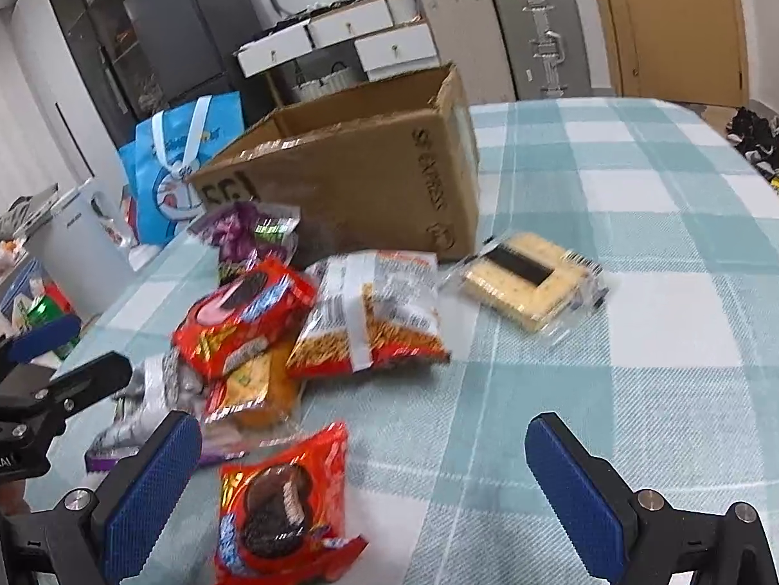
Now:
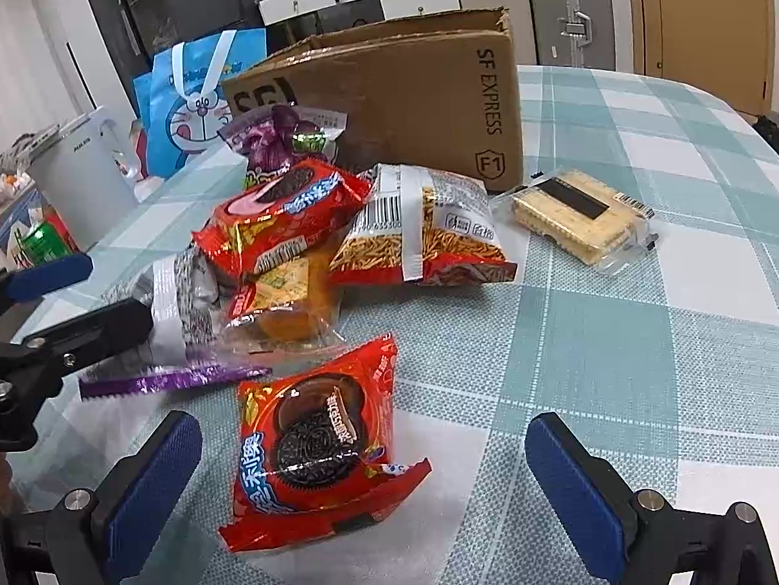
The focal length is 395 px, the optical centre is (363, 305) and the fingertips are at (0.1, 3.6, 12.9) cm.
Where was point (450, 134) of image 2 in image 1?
[400, 212]
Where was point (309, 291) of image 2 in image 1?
[270, 388]
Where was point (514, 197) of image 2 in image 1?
[463, 270]
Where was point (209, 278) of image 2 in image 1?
[193, 371]
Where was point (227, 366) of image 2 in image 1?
[209, 451]
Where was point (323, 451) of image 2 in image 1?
[279, 530]
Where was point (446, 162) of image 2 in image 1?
[399, 238]
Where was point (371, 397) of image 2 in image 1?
[320, 482]
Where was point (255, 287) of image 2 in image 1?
[226, 385]
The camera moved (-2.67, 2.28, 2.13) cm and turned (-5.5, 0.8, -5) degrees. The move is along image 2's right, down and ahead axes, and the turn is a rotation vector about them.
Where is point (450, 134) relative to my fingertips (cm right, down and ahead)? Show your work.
Match in image 1: (400, 212)
Lens distortion: too large to triangulate
Depth: about 21.2 cm
Right of the camera: about 5.1 cm
Down from the camera: about -10.0 cm
Offset = (right, down, depth) - fingertips = (5.1, -10.0, 21.2) - (0.1, 3.6, 12.9) = (5.0, -13.6, 8.3) cm
Is that point where the fingertips would close? no
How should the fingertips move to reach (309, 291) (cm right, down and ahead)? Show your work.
Match in image 1: (270, 388)
Lens distortion: small
Without the rotation = (270, 388) rotated by (5.5, -0.8, 5) degrees = (260, 341)
Disparity in y = 341 - 291 = 50 px
Pixels from centre = 341 - 305 = 36 px
Depth = (focal length * move down - pixels from centre * move ahead) / disparity = (395 * 2.28 - 36 * 2.13) / 50 = (900.6 - 76.68) / 50 = 823.92 / 50 = 16.5 cm
Right of the camera = (x - centre x) * depth / focal length = (309 - 363) * 16.5 / 395 = -2.3 cm
Down from the camera = (y - centre y) * depth / focal length = (291 - 305) * 16.5 / 395 = -0.6 cm
Offset = (right, down, depth) - fingertips = (-2.3, -0.6, 16.5) - (0.1, 3.6, 12.9) = (-2.4, -4.2, 3.6) cm
Is that point where the fingertips would close? no
